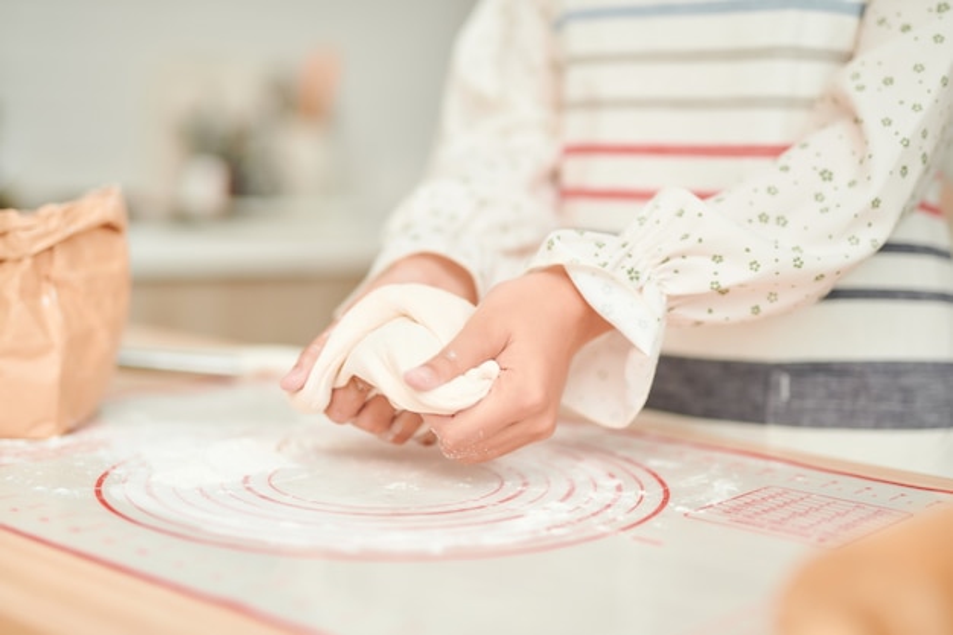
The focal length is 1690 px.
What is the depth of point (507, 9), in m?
1.260
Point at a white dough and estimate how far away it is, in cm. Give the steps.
Position in the image: (396, 351)
Endpoints: (291, 395), (492, 360)
Size in pixels = sqrt((492 - 291)**2 + (395 - 360)**2) = 204 px
Actual size ~ 11.5 cm
Depth = focal length * actual size / size in pixels = 1690 * 11.5 / 204 = 95.3 cm
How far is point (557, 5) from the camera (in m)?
1.229
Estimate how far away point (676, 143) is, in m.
1.164
